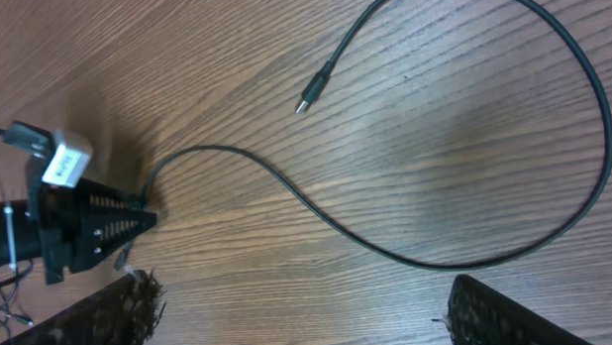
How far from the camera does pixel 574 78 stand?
8.41 inches

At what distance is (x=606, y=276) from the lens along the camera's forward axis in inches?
9.22

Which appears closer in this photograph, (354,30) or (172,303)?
(354,30)

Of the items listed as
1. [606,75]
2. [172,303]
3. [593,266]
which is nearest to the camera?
[606,75]

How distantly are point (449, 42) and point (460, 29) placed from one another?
11 mm

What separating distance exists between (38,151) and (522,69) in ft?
1.27

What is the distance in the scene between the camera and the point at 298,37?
0.902 ft

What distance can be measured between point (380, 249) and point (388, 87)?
14.3 centimetres

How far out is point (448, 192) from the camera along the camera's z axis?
260 millimetres

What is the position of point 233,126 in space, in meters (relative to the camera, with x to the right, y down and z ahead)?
(-0.072, -0.046, 0.319)

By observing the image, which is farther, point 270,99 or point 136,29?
point 136,29

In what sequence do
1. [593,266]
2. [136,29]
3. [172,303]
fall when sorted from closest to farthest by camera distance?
[593,266] → [136,29] → [172,303]

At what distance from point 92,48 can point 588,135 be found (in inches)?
18.71

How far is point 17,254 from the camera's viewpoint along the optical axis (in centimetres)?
27.9

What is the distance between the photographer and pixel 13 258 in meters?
0.28

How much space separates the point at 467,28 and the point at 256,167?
21.3 cm

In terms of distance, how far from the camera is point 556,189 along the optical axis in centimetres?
23.3

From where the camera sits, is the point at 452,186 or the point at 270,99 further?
the point at 270,99

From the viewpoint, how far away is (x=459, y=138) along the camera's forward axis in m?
0.25

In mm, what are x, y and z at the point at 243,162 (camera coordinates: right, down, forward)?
(-63, -10, 325)

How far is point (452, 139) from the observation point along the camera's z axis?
0.25 meters

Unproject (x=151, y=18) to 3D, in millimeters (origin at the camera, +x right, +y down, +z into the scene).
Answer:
(-158, -157, 325)

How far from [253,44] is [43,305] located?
1.876 ft
